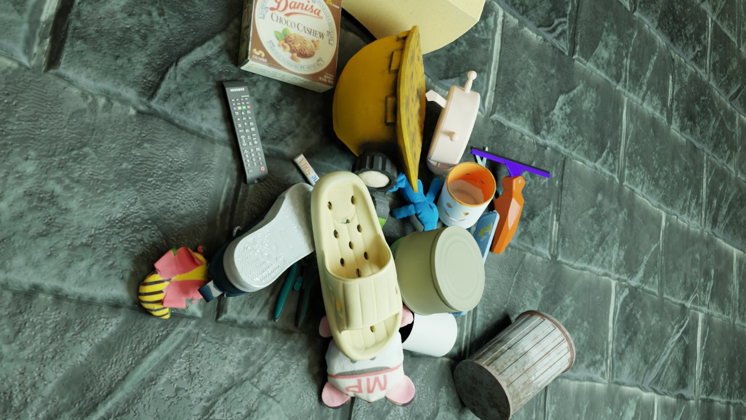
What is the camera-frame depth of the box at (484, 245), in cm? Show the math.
Edge pixels: (490, 211), (458, 316)
True size parallel to the image plane ≈ 19.5 cm
Size in the image = √((490 - 458)² + (316 - 211)²) = 110 px
Focal length ≈ 530 px
Distance from the camera = focal length · true size / size in the image = 530 · 19.5 / 110 = 94.0 cm
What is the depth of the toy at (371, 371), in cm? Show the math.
Edge pixels: (403, 307), (403, 406)
True size parallel to the image plane ≈ 14.8 cm
Size in the image = 406 - 307 = 99 px
Distance from the camera = focal length · true size / size in the image = 530 · 14.8 / 99 = 79.2 cm
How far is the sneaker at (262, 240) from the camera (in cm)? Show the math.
Edge pixels: (199, 289), (312, 188)
True size parallel to the image plane ≈ 20.5 cm
Size in the image = √((312 - 199)² + (289 - 188)²) = 152 px
Distance from the camera = focal length · true size / size in the image = 530 · 20.5 / 152 = 71.5 cm
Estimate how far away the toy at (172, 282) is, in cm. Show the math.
Edge pixels: (168, 251), (168, 318)
True size parallel to the image plane ≈ 8.4 cm
Size in the image = 318 - 251 = 67 px
Distance from the camera = focal length · true size / size in the image = 530 · 8.4 / 67 = 66.4 cm
